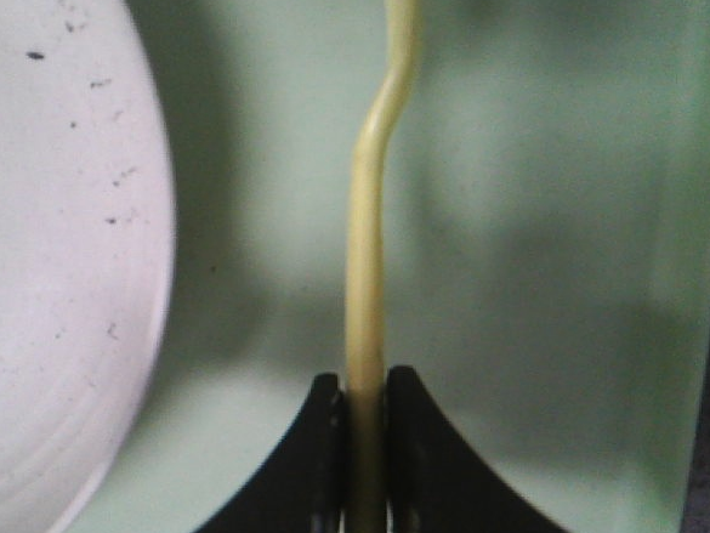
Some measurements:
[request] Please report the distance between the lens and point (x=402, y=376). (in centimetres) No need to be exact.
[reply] That's 11 centimetres.
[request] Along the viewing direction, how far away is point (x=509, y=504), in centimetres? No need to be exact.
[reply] I'd estimate 7 centimetres.
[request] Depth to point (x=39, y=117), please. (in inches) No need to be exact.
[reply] Approximately 5 inches.
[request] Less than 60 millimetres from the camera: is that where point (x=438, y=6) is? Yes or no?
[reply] no
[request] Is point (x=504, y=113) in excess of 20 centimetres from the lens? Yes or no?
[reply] no
